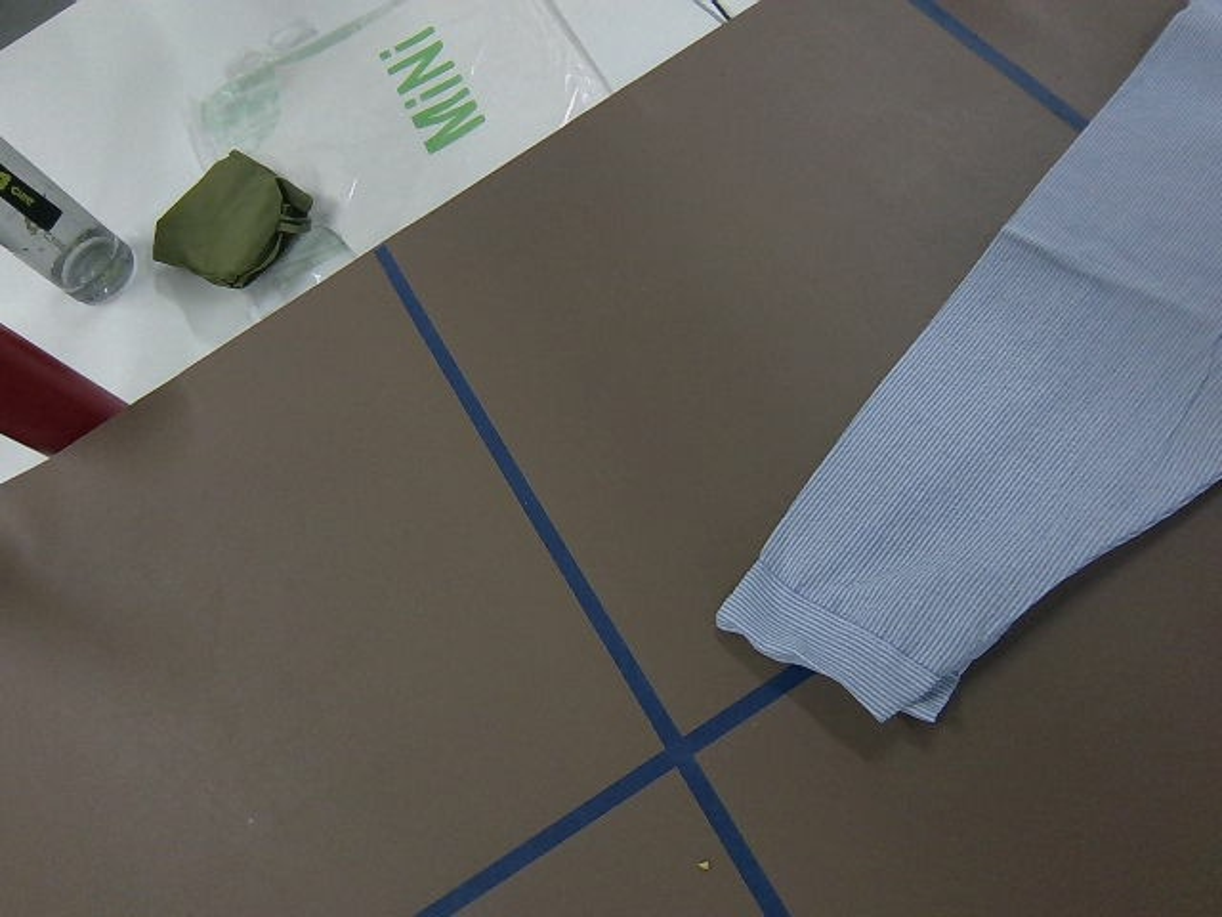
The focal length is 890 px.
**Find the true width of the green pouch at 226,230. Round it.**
0.11 m

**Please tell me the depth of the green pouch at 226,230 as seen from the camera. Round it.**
0.74 m

